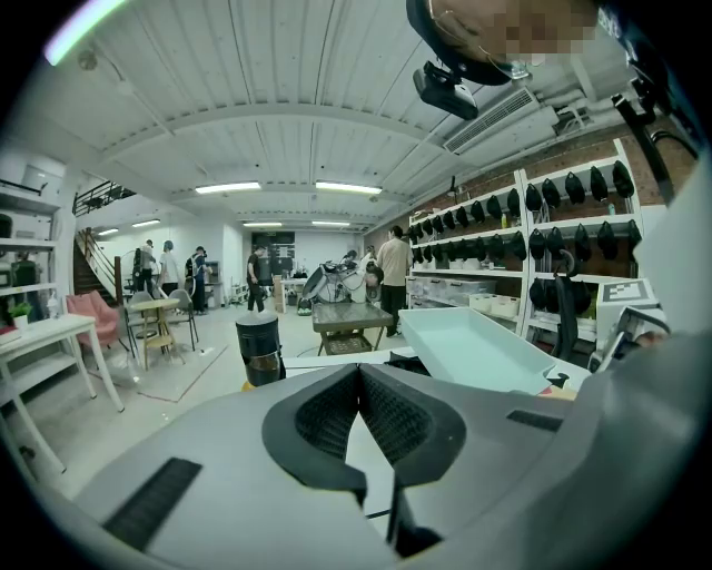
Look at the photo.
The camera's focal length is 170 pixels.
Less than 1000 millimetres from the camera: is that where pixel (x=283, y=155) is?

no

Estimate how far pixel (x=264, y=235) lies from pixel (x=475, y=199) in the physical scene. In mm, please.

Close to 5649 millimetres.

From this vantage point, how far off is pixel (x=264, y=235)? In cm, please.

It's 506.8 centimetres away.

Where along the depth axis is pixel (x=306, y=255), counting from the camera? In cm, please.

Estimated at 533.6 centimetres.

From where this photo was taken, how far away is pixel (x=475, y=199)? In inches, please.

It's 68.1 inches away.

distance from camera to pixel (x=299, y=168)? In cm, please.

Maybe 291.3 centimetres.

